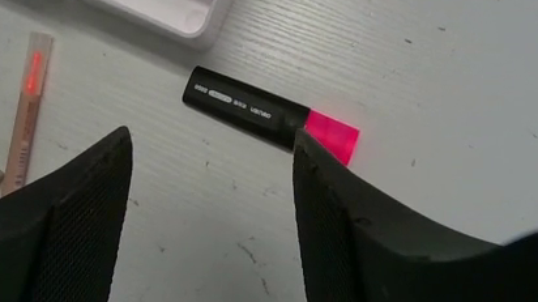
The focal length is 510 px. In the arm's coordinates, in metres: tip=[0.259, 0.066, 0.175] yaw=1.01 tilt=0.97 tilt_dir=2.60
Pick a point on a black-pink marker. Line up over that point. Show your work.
Black-pink marker: at (253, 110)
Spot straight below the gripper: (230, 132)
Gap right in the picture ~ 0.014 m
Gap up in the picture ~ 0.013 m
Picture right, in the arm's axes = (cos(yaw), sin(yaw)) = (cos(1.01), sin(1.01)) = (0.532, 0.847)
Picture up, in the arm's axes = (-sin(yaw), cos(yaw)) = (-0.847, 0.532)
Move = gap right * picture right + gap up * picture up = 0.014 * (0.532, 0.847) + 0.013 * (-0.847, 0.532) = (-0.004, 0.019) m
Goal = tip + move = (0.259, 0.066) + (-0.004, 0.019) = (0.255, 0.085) m
Distance to move = sqrt((-0.004)**2 + 0.019**2) = 0.019 m
Lined up already (within 0.02 m)? 0.019 < 0.02, so yes
